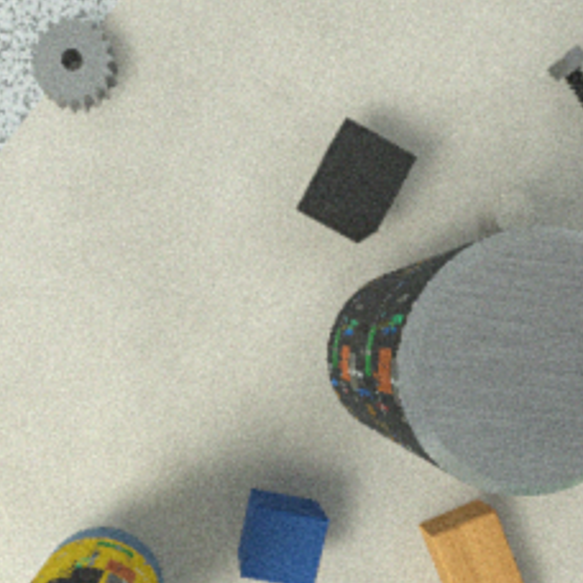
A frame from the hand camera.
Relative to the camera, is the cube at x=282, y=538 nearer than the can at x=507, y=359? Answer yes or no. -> No
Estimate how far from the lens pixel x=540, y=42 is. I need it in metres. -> It's about 0.293 m away.
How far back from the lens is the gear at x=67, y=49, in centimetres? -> 25.6 cm from the camera.
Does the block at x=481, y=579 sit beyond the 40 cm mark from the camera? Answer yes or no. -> No
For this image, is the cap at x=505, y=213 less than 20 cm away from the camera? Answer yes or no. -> No
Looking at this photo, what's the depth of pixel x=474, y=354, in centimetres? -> Around 16.5 cm.
